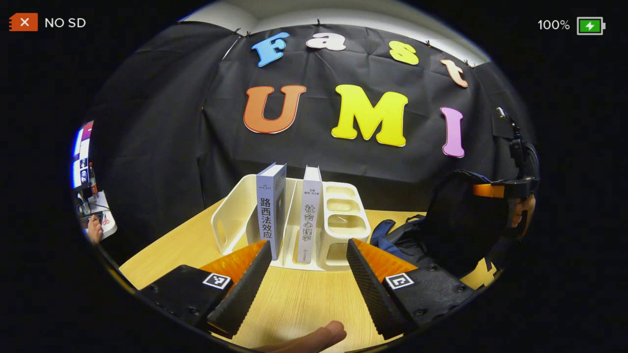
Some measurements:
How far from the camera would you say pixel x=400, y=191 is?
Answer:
around 64.3 cm
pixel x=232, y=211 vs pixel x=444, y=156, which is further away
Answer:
pixel x=444, y=156
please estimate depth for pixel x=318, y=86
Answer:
around 60.1 cm
